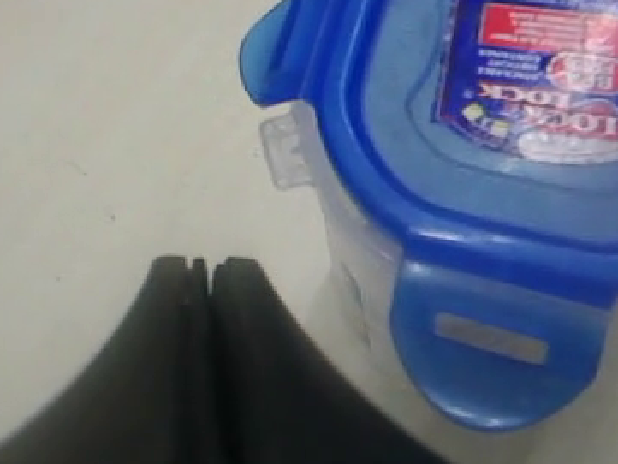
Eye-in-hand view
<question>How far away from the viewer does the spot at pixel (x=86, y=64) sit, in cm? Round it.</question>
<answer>36</answer>
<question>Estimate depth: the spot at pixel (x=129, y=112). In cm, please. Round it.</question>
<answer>35</answer>
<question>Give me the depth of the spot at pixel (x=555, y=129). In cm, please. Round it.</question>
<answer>15</answer>
